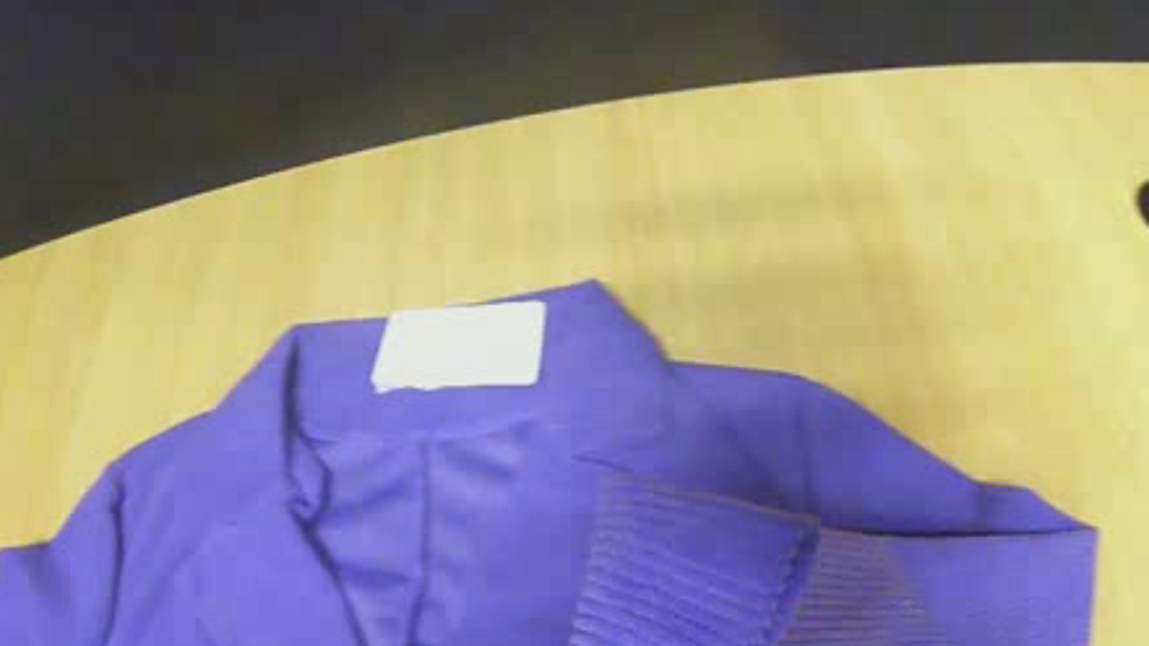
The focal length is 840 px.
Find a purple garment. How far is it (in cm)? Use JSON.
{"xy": [384, 595], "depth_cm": 37.7}
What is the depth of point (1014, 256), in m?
0.382
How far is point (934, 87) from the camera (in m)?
0.444
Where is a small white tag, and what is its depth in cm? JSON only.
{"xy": [465, 347], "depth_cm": 41.9}
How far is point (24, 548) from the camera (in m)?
0.430
